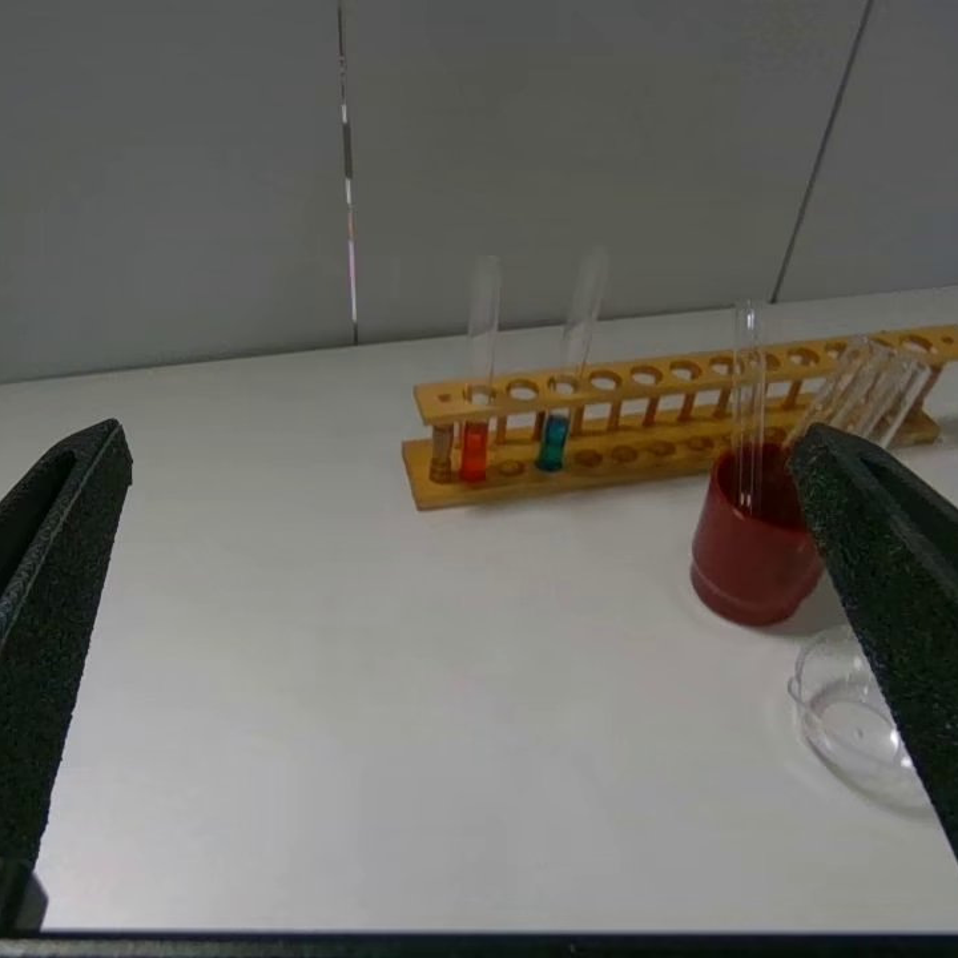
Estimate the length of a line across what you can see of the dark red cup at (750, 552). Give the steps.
Actual span ≈ 10.6 cm
Edge pixels: (719, 457), (773, 623)
Span in pixels = sqrt((773 - 719)^2 + (623 - 457)^2) = 175 px
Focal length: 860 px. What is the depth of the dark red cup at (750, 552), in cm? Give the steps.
Depth = focal length * actual span / span in pixels = 860 * 10.6 / 175 = 52.1 cm
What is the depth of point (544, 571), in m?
0.562
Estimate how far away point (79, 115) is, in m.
0.605
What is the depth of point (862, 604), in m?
0.106
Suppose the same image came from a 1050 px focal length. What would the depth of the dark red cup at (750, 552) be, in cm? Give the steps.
Depth = focal length * actual span / span in pixels = 1050 * 10.6 / 175 = 63.6 cm
